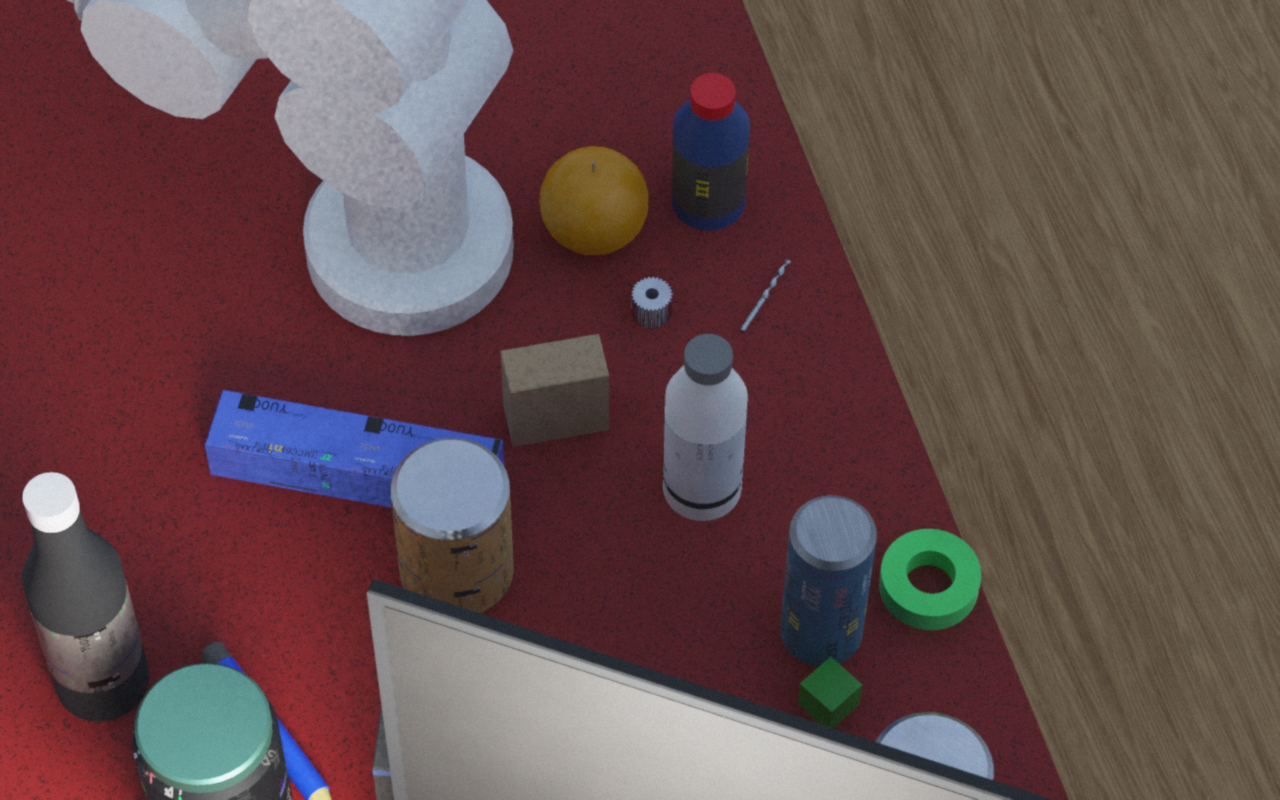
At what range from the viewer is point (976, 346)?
3290 mm

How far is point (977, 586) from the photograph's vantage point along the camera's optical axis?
2.07m

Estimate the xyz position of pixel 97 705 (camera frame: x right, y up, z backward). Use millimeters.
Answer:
(-340, -191, -2014)

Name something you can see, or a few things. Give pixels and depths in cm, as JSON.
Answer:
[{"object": "bottle", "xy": [704, 431], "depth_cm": 202.1}, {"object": "box", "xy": [315, 447], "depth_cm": 209.6}]

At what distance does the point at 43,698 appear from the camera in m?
2.04

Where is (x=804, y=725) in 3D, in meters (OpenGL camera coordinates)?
(0.077, -0.153, -1.508)

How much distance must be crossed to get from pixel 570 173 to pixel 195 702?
1.618 ft

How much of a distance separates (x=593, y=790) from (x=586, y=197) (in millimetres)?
632

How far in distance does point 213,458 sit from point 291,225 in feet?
0.68

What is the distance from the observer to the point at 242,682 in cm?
189.3

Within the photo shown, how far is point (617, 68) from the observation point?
231.5 centimetres

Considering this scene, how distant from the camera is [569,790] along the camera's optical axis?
165.0 centimetres

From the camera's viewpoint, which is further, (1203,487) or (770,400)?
(1203,487)

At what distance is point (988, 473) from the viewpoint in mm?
3209

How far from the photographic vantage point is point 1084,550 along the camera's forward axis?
3162 mm

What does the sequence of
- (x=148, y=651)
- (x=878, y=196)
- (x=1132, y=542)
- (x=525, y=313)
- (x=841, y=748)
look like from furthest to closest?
1. (x=878, y=196)
2. (x=1132, y=542)
3. (x=525, y=313)
4. (x=148, y=651)
5. (x=841, y=748)

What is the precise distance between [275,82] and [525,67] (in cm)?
18.0

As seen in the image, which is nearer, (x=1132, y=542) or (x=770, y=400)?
(x=770, y=400)
